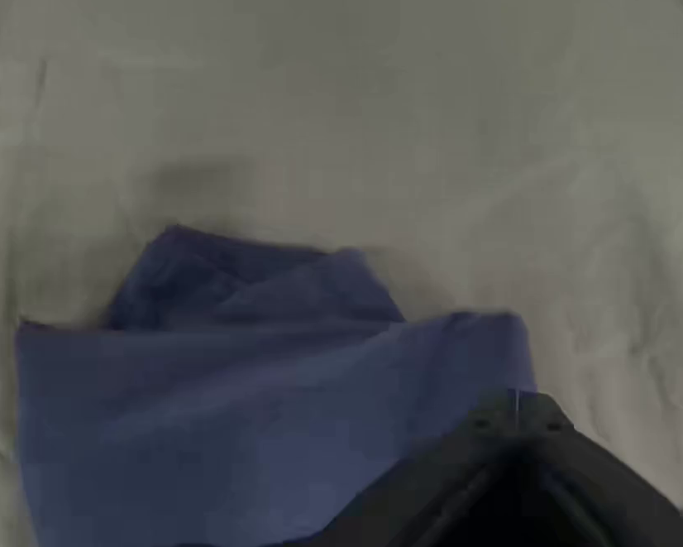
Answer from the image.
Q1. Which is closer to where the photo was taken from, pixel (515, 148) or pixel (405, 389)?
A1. Pixel (405, 389).

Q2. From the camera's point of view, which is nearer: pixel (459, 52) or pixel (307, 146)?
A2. Pixel (307, 146).

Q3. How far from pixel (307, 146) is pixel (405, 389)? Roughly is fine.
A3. 14 cm.

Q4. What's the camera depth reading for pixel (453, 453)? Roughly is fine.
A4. 9 cm.

